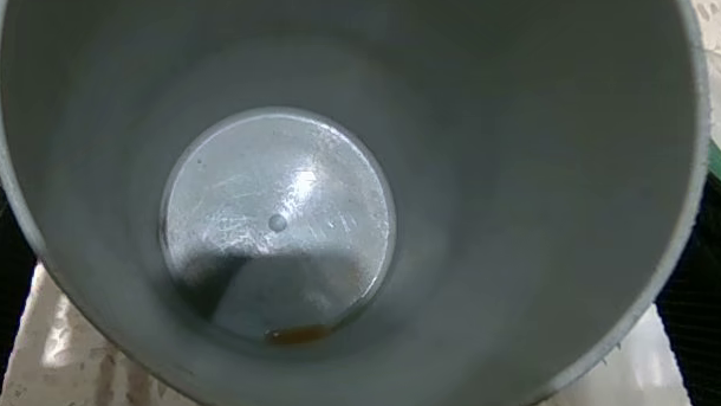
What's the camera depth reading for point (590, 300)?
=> 11.3 cm
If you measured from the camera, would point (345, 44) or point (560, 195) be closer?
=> Point (560, 195)
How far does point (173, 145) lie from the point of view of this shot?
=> 17.9 cm
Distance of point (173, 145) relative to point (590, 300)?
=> 10.5 cm
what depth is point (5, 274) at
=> 10.9 cm
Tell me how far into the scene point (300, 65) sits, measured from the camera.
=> 18.2 cm
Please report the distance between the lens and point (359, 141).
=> 18.7 cm
